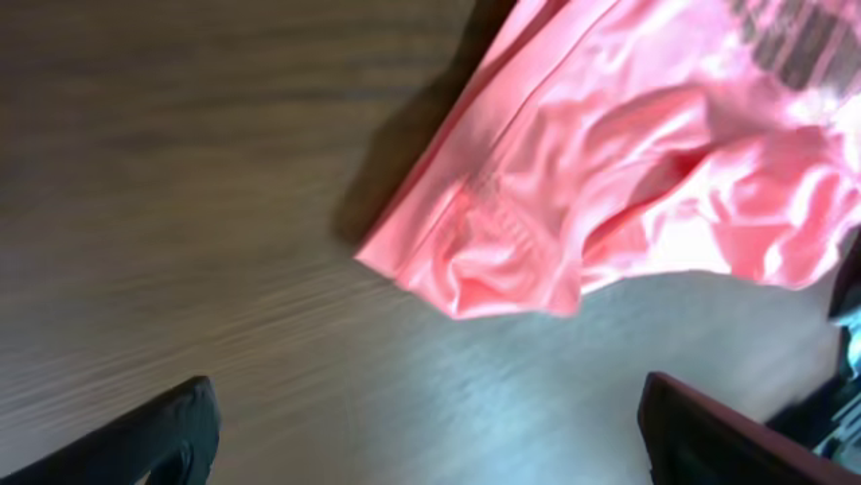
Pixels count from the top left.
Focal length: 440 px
In the wrist camera view, aligning the jaws with the pink cloth seen at (632, 156) takes a move of 4 inches to the right and 1 inch up.
The along-axis distance from the fingertips to the pink cloth seen at (632, 156) works out to 5 inches.
